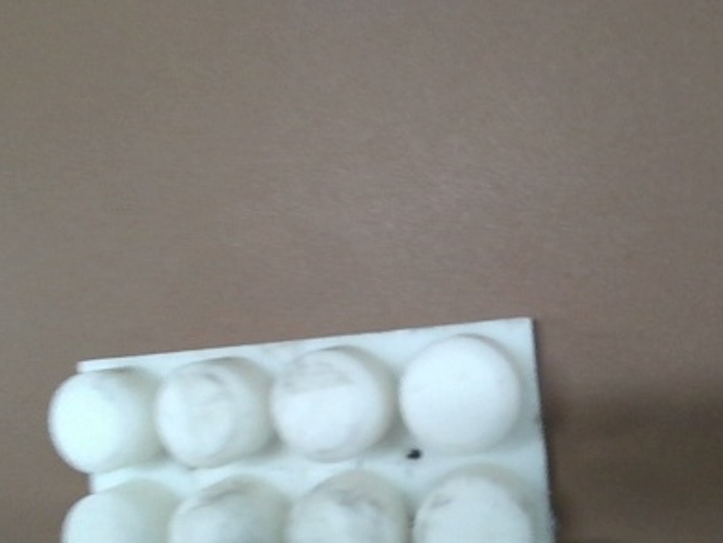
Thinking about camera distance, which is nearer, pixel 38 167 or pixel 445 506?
pixel 445 506

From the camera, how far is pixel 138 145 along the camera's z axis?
21.4 centimetres

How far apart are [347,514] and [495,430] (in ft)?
0.134

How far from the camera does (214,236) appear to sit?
8.05 inches

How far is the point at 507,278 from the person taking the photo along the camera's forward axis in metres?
0.178

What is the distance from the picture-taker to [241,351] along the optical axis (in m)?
0.199

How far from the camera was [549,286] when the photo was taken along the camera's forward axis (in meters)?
0.175

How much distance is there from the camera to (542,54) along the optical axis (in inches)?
7.02

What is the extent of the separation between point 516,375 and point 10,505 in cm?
16.5

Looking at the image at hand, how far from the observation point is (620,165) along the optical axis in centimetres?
17.1

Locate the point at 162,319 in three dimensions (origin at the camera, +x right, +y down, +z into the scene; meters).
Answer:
(-0.057, 0.014, 0.209)

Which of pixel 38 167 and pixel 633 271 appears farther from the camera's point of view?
pixel 38 167

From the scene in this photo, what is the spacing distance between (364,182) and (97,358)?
0.096 m

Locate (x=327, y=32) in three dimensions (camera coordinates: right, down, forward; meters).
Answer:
(-0.009, -0.063, 0.197)

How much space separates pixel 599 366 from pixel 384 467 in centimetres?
5.8

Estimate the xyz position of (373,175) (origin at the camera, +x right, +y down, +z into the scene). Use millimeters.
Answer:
(3, -25, 190)

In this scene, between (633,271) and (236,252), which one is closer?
(633,271)

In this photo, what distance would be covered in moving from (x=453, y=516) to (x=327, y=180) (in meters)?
0.092

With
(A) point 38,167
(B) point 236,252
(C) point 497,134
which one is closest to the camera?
(C) point 497,134

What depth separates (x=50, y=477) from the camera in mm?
219

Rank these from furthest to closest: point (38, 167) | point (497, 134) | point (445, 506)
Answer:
point (38, 167), point (497, 134), point (445, 506)

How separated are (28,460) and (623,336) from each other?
0.587 feet

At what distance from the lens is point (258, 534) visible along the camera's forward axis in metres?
0.172
